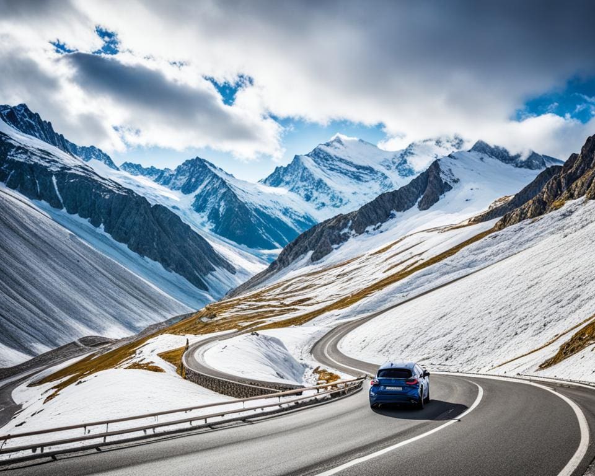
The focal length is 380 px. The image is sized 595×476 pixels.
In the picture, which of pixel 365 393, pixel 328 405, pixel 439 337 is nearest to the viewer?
pixel 328 405

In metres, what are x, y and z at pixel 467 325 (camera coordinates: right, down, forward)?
(23.80, 12.18, 52.97)

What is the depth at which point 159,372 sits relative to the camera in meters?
49.6

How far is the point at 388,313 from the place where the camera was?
75.4 metres

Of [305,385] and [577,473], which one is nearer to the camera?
[577,473]

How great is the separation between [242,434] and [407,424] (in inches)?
219

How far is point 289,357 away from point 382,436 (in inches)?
1913

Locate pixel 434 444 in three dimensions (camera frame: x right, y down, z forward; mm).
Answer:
(3642, 5509, 10094)

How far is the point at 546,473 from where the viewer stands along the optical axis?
25.5 feet

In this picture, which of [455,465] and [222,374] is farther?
[222,374]

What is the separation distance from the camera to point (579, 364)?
27891mm

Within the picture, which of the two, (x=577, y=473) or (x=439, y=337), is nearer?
(x=577, y=473)

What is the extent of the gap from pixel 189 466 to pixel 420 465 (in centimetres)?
535

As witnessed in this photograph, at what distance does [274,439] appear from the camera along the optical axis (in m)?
11.1

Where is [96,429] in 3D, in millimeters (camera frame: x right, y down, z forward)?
(-12331, 11761, 23219)

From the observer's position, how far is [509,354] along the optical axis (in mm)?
42500

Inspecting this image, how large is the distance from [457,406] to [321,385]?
9.23 meters

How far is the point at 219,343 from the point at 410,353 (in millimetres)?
33037

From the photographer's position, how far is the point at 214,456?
31.8 feet

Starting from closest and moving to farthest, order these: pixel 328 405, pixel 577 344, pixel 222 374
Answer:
pixel 328 405, pixel 577 344, pixel 222 374

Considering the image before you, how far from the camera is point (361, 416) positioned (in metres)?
14.5

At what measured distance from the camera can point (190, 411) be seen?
25.5m

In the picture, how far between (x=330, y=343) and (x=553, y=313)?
36383mm
